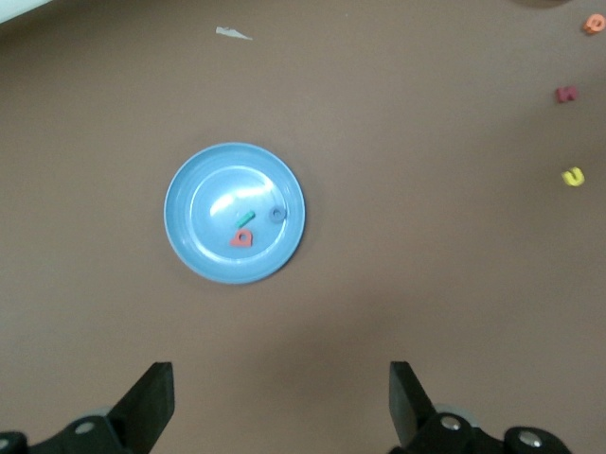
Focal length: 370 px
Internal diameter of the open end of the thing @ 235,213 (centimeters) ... 18.8 cm
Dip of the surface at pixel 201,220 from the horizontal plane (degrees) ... 2 degrees
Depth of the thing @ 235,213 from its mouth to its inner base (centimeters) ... 1.7 cm
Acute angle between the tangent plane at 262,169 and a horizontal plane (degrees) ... 24 degrees
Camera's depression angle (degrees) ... 89 degrees
